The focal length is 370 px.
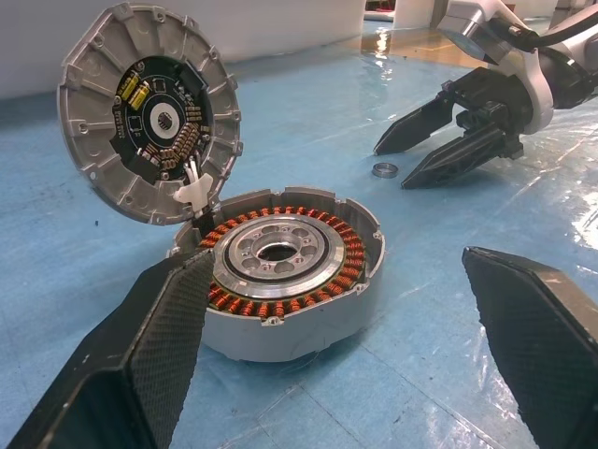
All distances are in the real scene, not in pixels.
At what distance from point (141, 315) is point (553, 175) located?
13.16 inches

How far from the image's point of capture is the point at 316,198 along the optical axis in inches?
7.66

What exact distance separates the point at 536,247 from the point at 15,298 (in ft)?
0.958

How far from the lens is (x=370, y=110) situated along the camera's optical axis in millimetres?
440

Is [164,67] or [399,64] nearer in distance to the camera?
[164,67]

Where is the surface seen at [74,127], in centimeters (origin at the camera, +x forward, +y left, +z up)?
(13.0, 8.1, 3.7)

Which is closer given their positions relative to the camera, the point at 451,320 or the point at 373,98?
the point at 451,320

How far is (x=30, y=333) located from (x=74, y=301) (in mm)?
23

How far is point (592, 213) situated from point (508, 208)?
5.5 centimetres

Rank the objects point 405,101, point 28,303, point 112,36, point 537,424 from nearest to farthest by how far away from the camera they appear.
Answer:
point 537,424 → point 112,36 → point 28,303 → point 405,101

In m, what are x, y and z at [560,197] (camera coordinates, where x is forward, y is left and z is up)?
(0.266, -0.192, 0.024)

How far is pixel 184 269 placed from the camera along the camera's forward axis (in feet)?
0.279

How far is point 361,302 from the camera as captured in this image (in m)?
0.141

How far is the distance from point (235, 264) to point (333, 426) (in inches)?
2.88

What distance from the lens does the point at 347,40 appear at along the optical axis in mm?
915

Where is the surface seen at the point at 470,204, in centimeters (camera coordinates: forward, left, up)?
(25.8, -12.1, 1.9)

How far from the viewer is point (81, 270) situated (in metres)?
0.204

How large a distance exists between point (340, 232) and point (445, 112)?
0.653ft

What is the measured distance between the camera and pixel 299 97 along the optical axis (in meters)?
0.492

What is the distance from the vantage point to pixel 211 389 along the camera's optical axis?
0.142 metres

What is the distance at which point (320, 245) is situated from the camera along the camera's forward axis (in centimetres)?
16.6

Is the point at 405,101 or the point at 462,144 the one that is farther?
the point at 405,101

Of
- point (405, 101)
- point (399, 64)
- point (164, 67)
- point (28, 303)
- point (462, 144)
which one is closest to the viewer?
point (164, 67)
